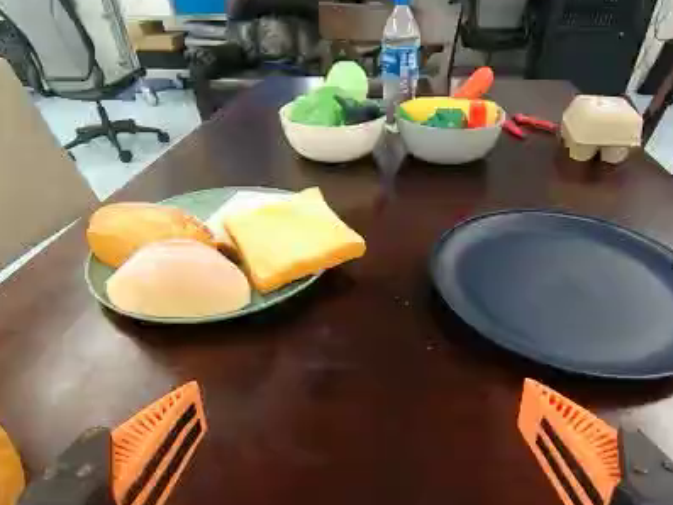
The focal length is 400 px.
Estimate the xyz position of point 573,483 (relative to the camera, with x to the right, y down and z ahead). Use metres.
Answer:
(0.081, 0.078, 0.123)

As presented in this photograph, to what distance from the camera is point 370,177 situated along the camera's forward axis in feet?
2.02

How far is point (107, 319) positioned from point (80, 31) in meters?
2.54

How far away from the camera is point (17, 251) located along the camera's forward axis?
70.5 cm

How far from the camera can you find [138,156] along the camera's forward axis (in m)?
2.94

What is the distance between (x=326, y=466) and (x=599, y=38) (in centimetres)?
350.4

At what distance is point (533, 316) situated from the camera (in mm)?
344

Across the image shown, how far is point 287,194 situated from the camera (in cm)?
52.3

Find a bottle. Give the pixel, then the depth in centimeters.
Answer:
(399,60), 71.6 centimeters

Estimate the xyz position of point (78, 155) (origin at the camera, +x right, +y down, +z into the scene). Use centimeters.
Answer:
(-176.3, -65.4, 299.6)

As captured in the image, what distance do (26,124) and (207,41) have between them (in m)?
3.18

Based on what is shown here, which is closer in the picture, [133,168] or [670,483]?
[670,483]

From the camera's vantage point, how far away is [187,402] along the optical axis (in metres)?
0.16

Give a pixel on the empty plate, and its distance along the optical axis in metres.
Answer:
(582,292), 0.368 metres

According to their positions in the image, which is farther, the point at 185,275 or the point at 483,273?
the point at 483,273

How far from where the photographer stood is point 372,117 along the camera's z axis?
62.5cm

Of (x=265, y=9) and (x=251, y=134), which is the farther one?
(x=265, y=9)

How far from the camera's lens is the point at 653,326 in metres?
0.32

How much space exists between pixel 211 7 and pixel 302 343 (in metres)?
3.60
